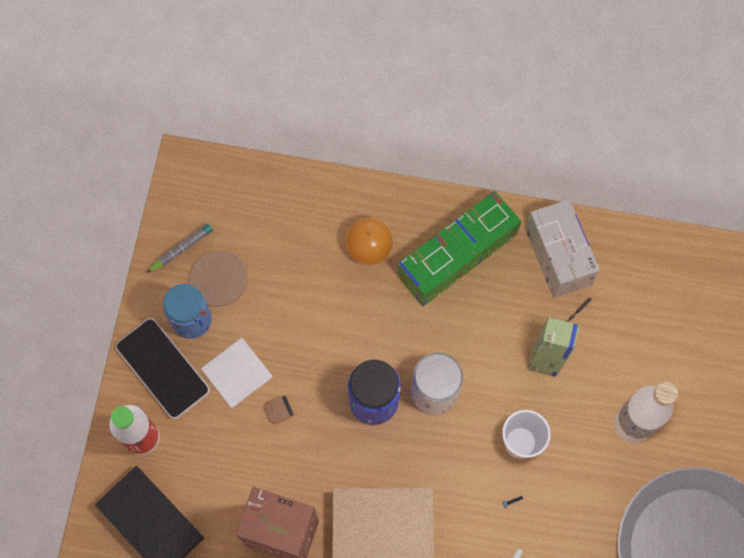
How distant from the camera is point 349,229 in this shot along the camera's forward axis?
2.018 meters

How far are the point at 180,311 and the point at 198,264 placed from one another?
0.145m

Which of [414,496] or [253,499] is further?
[414,496]

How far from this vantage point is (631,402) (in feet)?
6.044

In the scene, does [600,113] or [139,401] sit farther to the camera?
[600,113]

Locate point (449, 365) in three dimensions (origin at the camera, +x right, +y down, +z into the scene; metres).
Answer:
(0.114, 0.127, 1.883)

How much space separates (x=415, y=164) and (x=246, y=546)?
47.79 inches

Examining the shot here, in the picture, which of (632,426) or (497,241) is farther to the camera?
(497,241)

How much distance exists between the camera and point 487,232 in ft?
6.521

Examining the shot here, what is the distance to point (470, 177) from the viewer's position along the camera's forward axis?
2.882 metres

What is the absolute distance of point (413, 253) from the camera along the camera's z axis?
1.978 metres

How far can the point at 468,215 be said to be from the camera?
1.996 metres

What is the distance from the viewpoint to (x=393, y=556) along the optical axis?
1872 mm

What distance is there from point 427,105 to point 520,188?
0.951 ft

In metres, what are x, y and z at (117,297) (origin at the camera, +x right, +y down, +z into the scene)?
(-0.555, 0.040, 2.798)

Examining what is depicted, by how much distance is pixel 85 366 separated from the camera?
9.031ft

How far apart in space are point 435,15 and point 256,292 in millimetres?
1208
